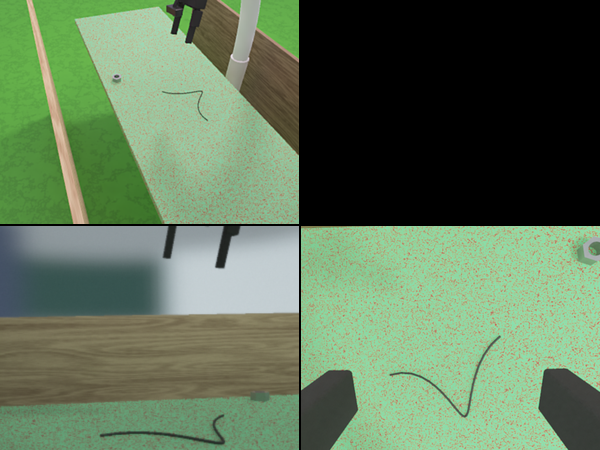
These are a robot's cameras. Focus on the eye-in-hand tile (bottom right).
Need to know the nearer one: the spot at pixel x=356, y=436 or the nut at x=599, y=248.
The nut at x=599, y=248 is in front.
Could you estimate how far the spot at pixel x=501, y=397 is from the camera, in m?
Roughly 0.364 m.
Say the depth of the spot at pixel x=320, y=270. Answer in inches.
Somewhere near 16.6 in.
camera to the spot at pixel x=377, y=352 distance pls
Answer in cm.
The spot at pixel x=377, y=352 sits about 40.2 cm away.
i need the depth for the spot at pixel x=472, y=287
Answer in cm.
It's 37.1 cm away.
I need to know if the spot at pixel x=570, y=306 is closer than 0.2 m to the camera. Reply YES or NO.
NO
